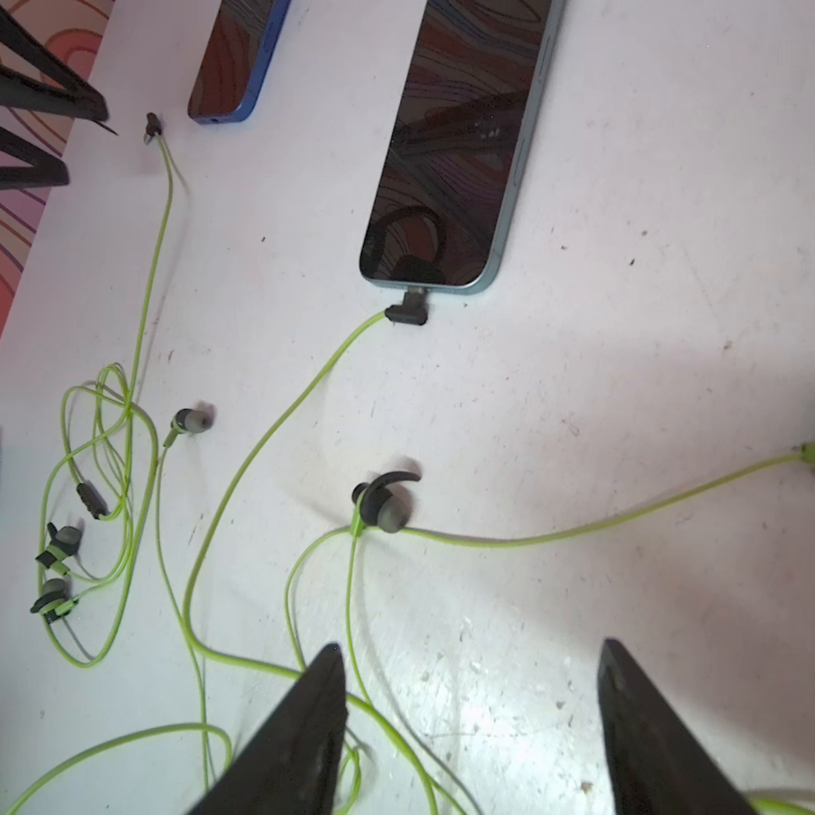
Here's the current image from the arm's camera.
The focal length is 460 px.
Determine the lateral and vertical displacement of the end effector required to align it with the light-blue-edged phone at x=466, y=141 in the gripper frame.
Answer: left by 6 mm / up by 96 mm
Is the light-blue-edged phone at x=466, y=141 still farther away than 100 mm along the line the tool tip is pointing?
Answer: yes
